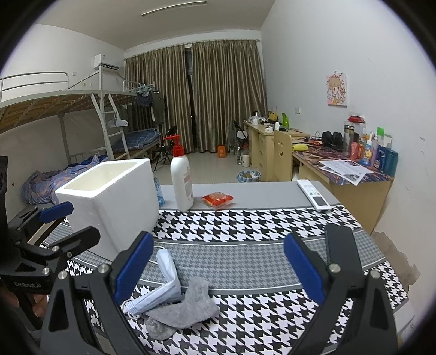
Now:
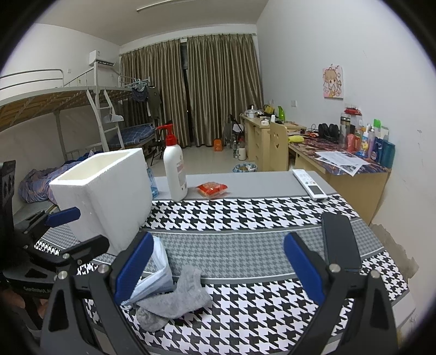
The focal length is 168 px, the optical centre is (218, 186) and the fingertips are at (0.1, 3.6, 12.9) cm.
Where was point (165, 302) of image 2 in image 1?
[174, 312]
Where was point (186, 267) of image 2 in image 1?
[194, 278]
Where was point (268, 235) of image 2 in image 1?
[274, 247]
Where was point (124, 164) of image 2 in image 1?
[132, 175]
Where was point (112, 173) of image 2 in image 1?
[121, 185]
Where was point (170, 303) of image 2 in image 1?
[179, 313]
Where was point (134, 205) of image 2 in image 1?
[141, 215]
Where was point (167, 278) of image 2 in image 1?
[176, 289]
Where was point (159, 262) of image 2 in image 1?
[167, 273]
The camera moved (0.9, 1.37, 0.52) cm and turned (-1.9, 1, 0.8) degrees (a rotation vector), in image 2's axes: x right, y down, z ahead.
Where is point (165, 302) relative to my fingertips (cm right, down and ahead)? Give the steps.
Same point in image 1: (174, 312)
Lens distortion: too large to triangulate
Depth ≈ 18.0 cm
Right of the camera ≈ -7.2 cm
Down from the camera ≈ 15.9 cm
From the fingertips = (right, down, depth) - fingertips = (-7.2, 15.9, 18.0) - (0.1, 3.6, 12.9) = (-7.3, 12.3, 5.1) cm
Between the fingers? no
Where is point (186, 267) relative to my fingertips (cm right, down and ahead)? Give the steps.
Same point in image 1: (194, 278)
Lens distortion: too large to triangulate
Depth ≈ 22.2 cm
Right of the camera ≈ -4.6 cm
Down from the camera ≈ 11.9 cm
From the fingertips = (right, down, depth) - fingertips = (-4.6, 11.9, 22.2) - (0.1, 3.6, 12.9) = (-4.7, 8.3, 9.3) cm
Between the fingers? no
